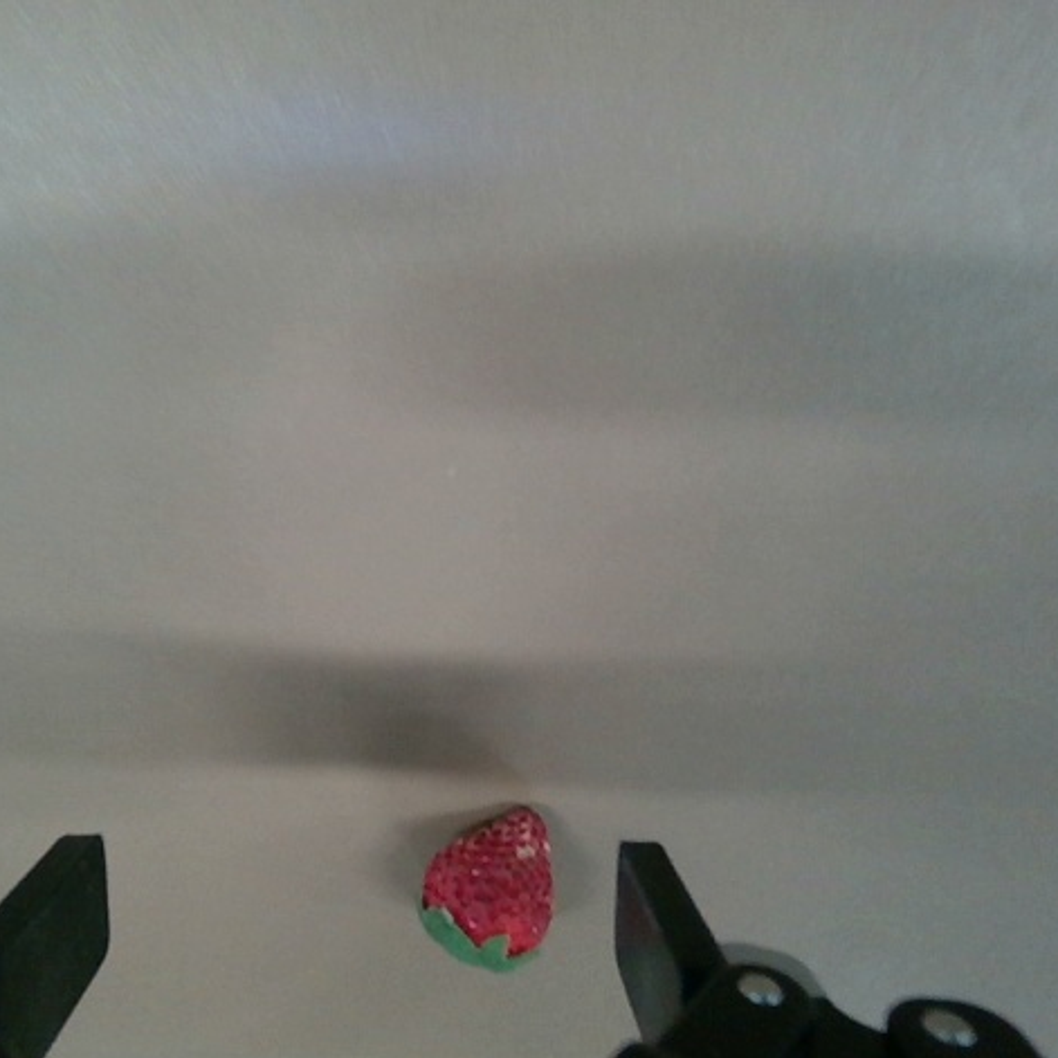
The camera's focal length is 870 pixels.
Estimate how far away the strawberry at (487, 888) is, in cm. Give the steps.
Physical size ≈ 3.0 cm
Endpoints: (423, 888), (553, 888)
Size in pixels = 553 − 423 = 130 px
Depth = focal length × physical size ÷ size in pixels = 870 × 3.0 ÷ 130 = 20.1 cm
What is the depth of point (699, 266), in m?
0.166
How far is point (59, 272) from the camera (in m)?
0.172
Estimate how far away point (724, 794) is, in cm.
21.0
